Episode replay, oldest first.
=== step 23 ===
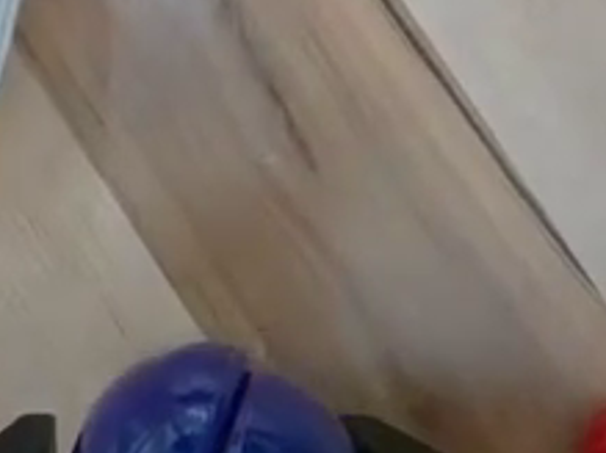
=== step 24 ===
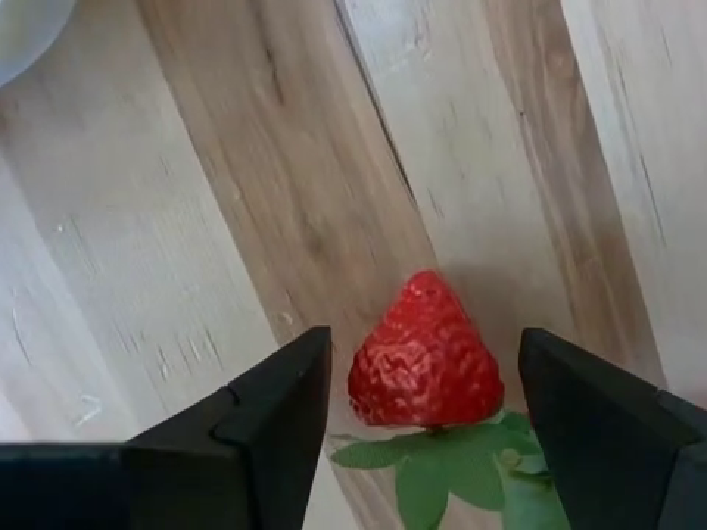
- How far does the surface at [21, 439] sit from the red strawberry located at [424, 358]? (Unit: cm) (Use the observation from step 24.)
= 11.4
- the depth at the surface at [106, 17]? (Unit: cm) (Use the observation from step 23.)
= 11.3
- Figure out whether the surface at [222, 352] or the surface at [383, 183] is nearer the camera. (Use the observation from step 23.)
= surface at [222, 352]
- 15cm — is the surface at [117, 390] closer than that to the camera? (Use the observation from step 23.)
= yes
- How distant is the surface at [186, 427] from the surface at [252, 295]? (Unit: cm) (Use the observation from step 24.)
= 5.6
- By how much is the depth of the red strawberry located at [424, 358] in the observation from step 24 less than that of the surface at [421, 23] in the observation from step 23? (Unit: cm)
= 2.6
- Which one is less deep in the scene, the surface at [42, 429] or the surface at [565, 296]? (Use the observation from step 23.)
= surface at [42, 429]
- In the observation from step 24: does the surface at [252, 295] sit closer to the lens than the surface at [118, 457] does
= no
